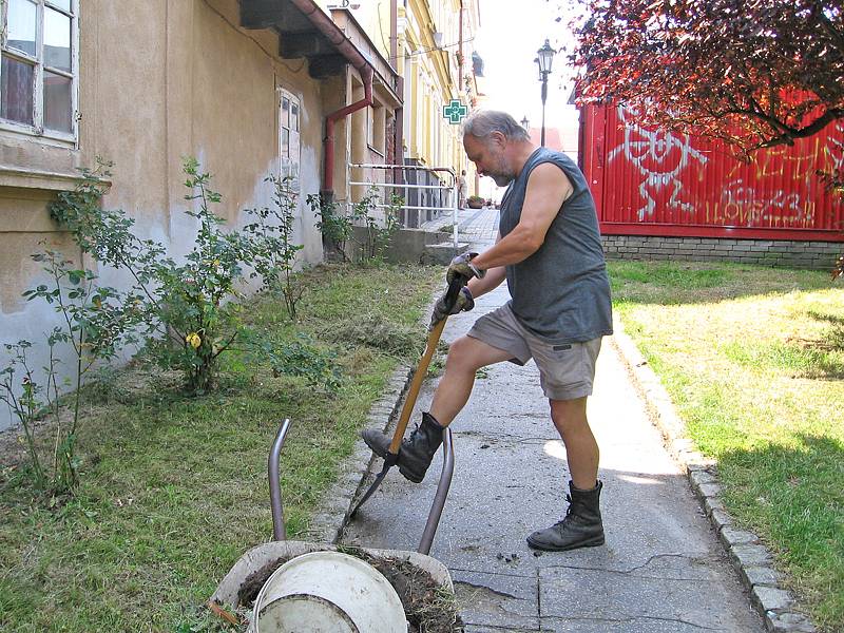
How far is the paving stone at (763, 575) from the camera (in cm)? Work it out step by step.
Opposite edges: (743, 575), (779, 577)
Actual size ≈ 14.3 cm
Size in pixels = √((779 − 743)² + (577 − 575)²) = 36 px
Focal length ≈ 870 px
Distance from the camera = focal length × actual size ÷ size in pixels = 870 × 14.3 ÷ 36 = 345.6 cm
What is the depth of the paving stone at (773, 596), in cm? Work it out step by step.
Opposite edges: (754, 595), (793, 600)
Actual size ≈ 14.7 cm
Size in pixels = √((793 − 754)² + (600 − 595)²) = 39 px
Distance from the camera = focal length × actual size ÷ size in pixels = 870 × 14.7 ÷ 39 = 327.9 cm
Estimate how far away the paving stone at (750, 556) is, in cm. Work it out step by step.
Opposite edges: (732, 556), (770, 555)
Actual size ≈ 15.6 cm
Size in pixels = √((770 − 732)² + (556 − 555)²) = 38 px
Distance from the camera = focal length × actual size ÷ size in pixels = 870 × 15.6 ÷ 38 = 357.2 cm
